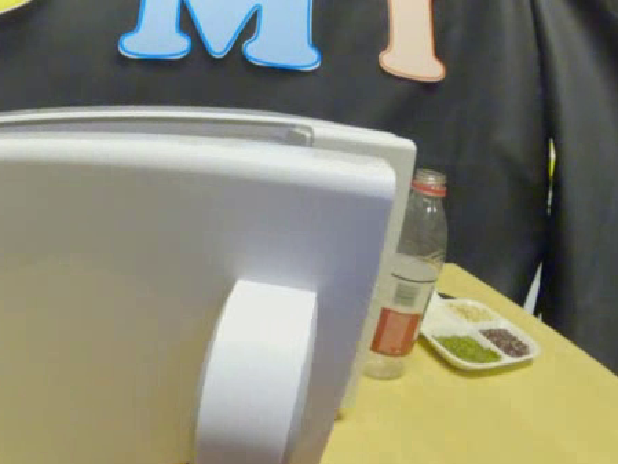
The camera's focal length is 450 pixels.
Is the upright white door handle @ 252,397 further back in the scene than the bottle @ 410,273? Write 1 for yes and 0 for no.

0

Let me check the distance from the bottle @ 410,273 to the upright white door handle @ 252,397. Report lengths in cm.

I'd say 33.0 centimetres.

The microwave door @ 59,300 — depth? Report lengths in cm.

The camera is 11.6 centimetres from the microwave door @ 59,300.

